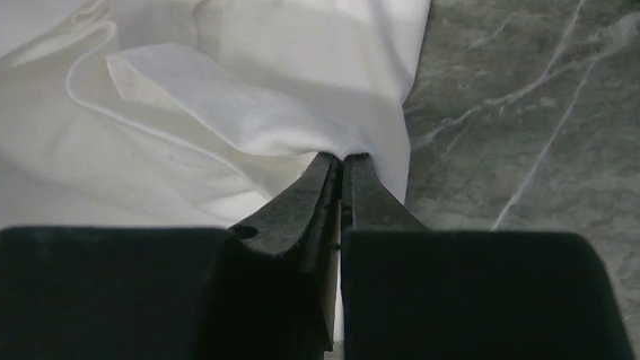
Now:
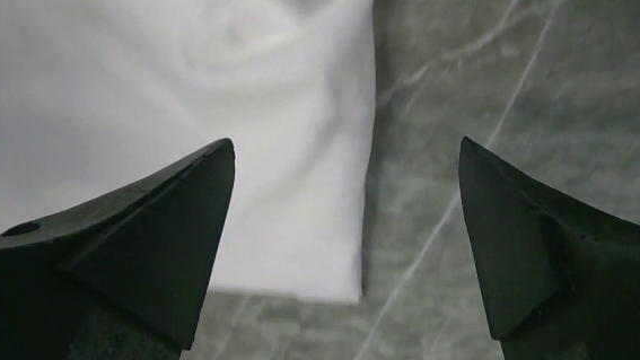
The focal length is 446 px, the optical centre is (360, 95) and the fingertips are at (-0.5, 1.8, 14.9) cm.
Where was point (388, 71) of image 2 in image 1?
[434, 113]
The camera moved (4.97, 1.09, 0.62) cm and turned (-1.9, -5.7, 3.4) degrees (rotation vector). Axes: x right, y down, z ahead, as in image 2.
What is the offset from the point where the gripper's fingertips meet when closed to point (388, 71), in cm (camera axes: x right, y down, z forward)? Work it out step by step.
Match in image 1: (434, 113)
Lens distortion: small
Corrected for the turn = (434, 113) rotated by (1.9, 5.7, -3.4) degrees = (481, 93)
Parallax in x = 481 - 388 = 93 px
Pixels from centre = 481 - 360 = 121 px
Depth = (focal length * move right - pixels from centre * move ahead) / parallax = (446 * 4.97 - 121 * 0.62) / 93 = (2216.62 - 75.02) / 93 = 2141.6 / 93 = 23.0 cm
Right of the camera = (x - centre x) * depth / focal length = (388 - 360) * 23.0 / 446 = 1.4 cm
Down from the camera = (y - centre y) * depth / focal length = (71 - 95) * 23.0 / 446 = -1.2 cm
Offset = (right, down, depth) - fingertips = (1.4, -1.2, 23.0) - (-0.5, 1.8, 14.9) = (1.9, -3.0, 8.1) cm
Would the fingertips close on that exact spot? no
